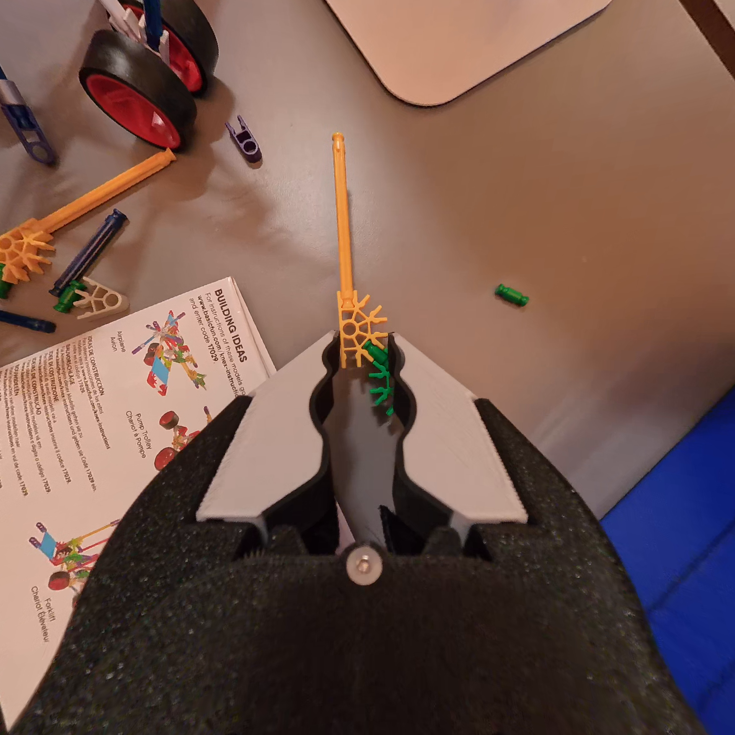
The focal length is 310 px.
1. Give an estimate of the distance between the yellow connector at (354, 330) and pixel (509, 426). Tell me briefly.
The distance is about 4 inches.
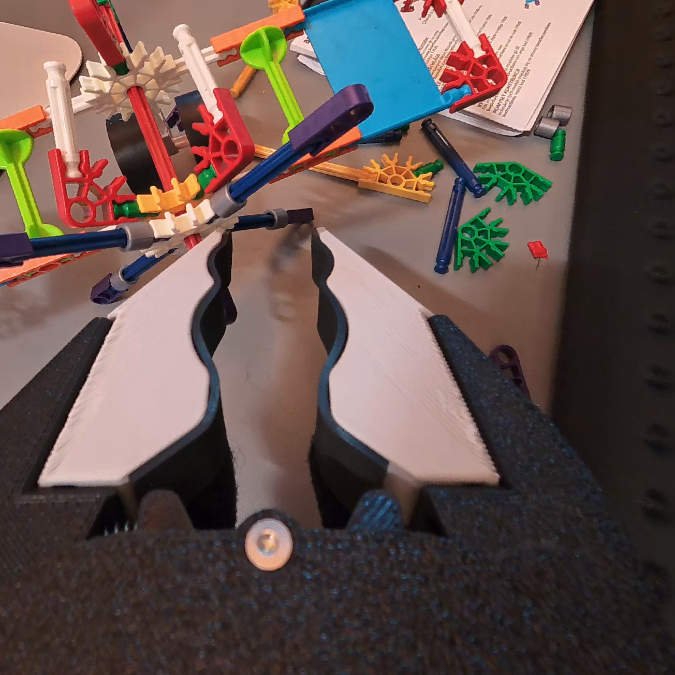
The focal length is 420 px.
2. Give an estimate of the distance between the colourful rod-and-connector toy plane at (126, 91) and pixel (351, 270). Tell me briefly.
The distance is about 4 inches.
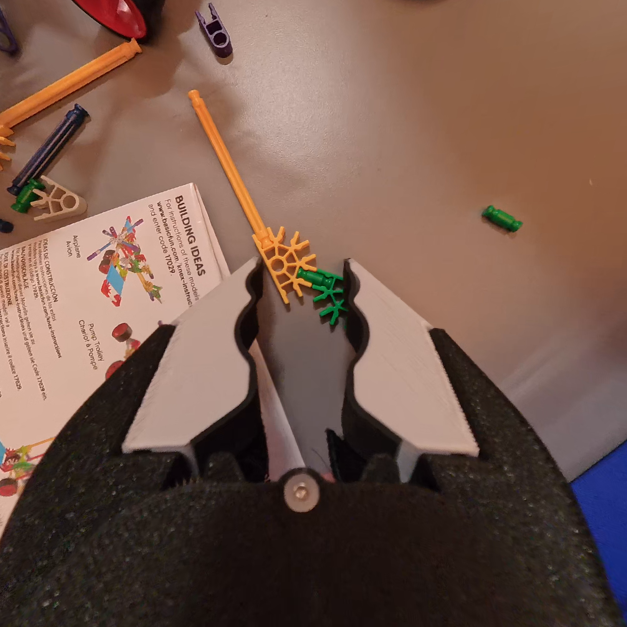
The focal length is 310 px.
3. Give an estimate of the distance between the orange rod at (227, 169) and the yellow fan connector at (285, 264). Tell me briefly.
The distance is about 2 inches.
